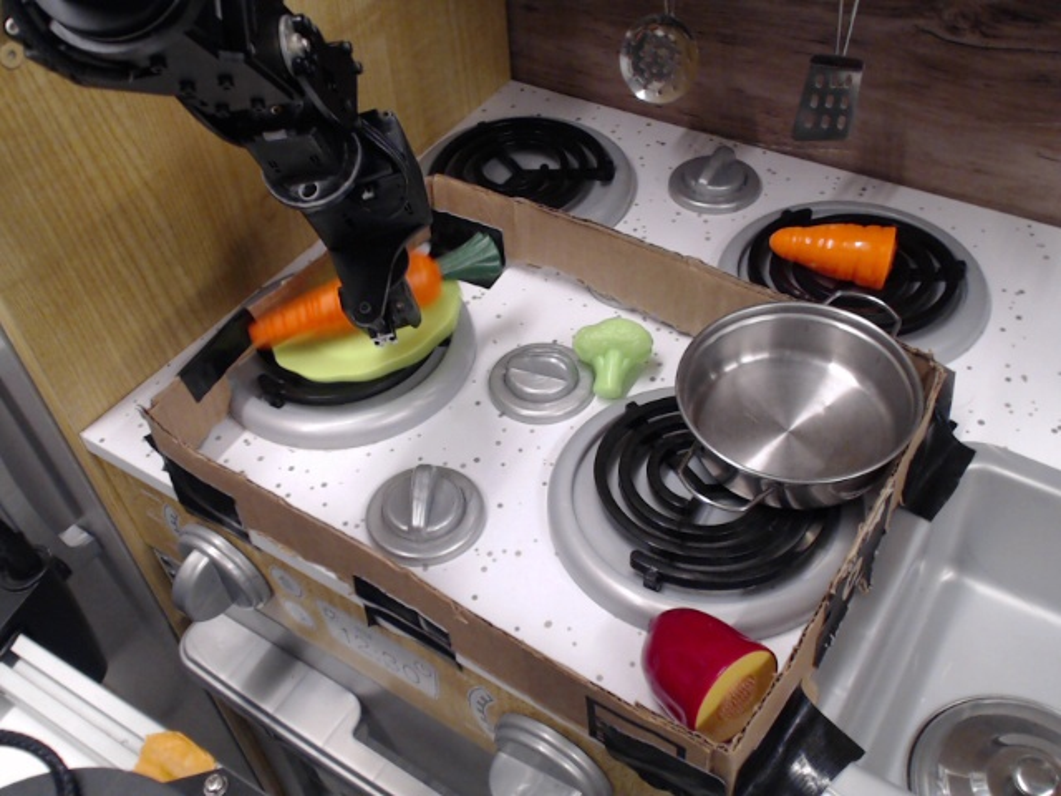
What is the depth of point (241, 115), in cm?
35.5
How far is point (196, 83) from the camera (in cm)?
29.8
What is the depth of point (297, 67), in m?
0.32
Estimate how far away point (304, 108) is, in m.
0.35
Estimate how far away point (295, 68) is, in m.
0.32
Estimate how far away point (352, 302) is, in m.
0.41
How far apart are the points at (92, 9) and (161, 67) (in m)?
0.04
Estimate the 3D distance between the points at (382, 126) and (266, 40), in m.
0.09
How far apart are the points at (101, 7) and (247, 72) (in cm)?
5.3
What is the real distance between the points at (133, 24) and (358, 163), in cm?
14.1
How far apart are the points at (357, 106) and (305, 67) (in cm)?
5.6
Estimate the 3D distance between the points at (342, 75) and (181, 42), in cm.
10.1
